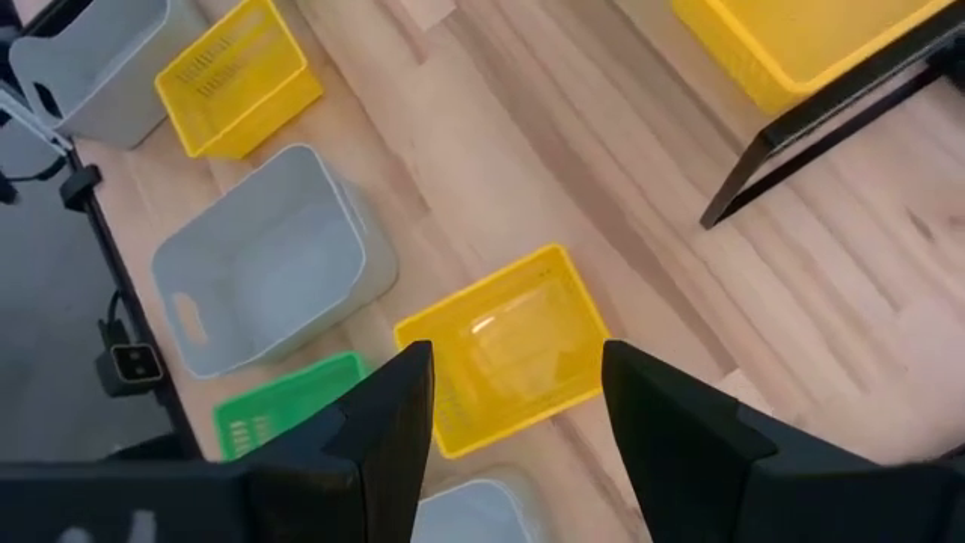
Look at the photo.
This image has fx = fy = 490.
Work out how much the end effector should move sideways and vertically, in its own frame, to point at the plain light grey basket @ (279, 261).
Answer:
Left 216 mm and down 108 mm.
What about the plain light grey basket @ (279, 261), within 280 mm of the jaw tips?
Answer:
No.
